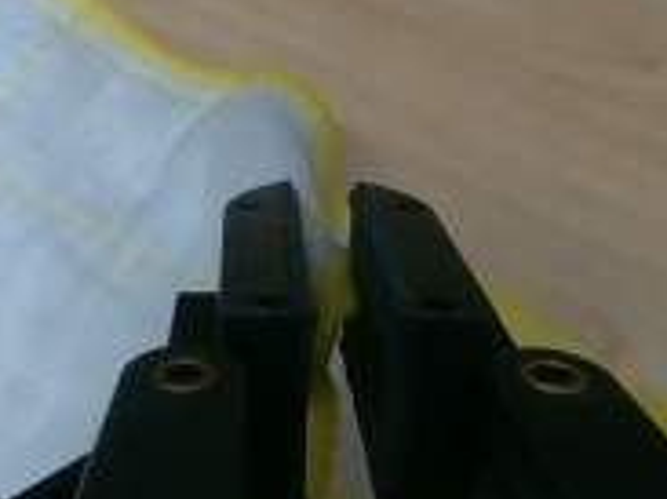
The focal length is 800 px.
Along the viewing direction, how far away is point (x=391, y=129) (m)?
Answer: 0.161 metres
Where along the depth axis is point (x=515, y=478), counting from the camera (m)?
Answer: 0.068 metres
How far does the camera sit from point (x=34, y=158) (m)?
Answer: 0.152 metres
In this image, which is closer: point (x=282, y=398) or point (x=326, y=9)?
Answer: Point (x=282, y=398)
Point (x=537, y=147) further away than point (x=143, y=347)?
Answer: Yes
